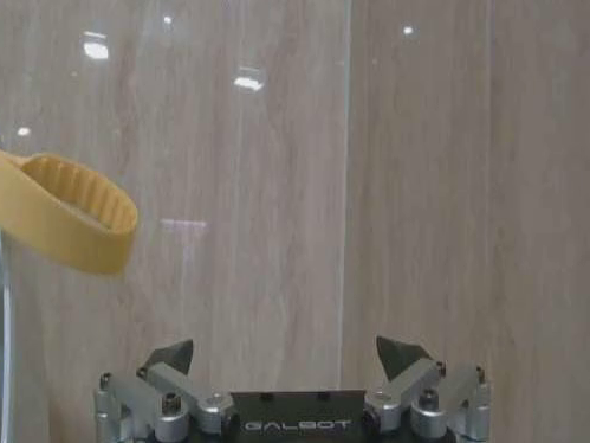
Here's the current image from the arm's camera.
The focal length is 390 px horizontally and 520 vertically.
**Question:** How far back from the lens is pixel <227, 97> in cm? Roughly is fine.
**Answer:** 51cm

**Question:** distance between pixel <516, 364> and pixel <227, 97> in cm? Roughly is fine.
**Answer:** 40cm

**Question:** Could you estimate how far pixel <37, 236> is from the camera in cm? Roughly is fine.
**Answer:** 13cm

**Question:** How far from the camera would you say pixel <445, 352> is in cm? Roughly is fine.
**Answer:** 36cm

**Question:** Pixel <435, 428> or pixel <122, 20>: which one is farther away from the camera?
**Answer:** pixel <122, 20>

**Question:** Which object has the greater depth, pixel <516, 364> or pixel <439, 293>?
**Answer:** pixel <439, 293>

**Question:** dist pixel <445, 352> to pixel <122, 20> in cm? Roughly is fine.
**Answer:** 47cm

